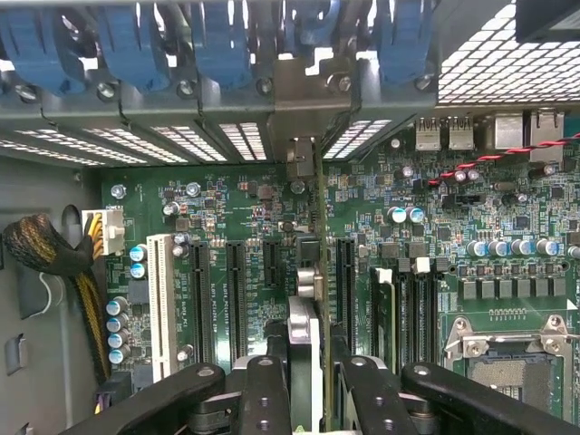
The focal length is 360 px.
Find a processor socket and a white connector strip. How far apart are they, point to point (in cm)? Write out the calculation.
Processor socket: pixel (507, 352), depth ≈ 20.5 cm
White connector strip: pixel (160, 303), depth ≈ 19.0 cm
Gap in the image plane ≈ 19.9 cm
Depth gap = 20.5 - 19.0 = 1.5 cm
Total distance = √(gap in the image plane² + depth gap²) = √(19.9² + 1.5²) = 20.0 cm
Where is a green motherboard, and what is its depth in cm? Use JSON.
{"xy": [246, 208], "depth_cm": 20.2}
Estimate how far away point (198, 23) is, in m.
0.078
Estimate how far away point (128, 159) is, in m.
0.172
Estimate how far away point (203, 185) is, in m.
0.201
